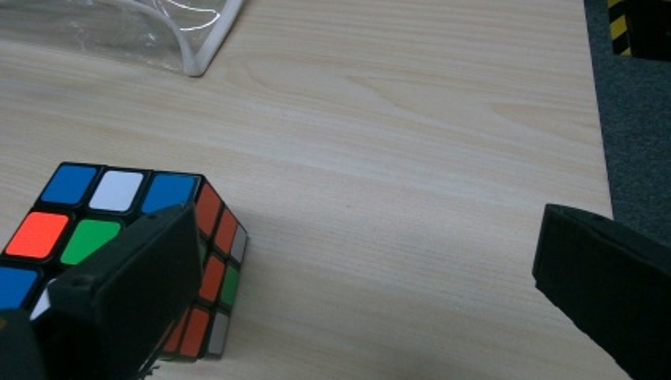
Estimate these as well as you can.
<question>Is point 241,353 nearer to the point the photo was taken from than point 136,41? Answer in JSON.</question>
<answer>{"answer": true}</answer>
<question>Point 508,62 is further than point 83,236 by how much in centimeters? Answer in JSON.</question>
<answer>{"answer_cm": 10.9}</answer>
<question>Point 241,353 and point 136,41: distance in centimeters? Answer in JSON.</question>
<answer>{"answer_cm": 22.2}</answer>
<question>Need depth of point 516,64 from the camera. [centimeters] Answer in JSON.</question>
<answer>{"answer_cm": 21.3}</answer>
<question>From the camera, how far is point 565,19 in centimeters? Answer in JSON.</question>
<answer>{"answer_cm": 23.2}</answer>
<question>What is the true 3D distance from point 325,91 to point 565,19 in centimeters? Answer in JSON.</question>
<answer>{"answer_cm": 17.4}</answer>
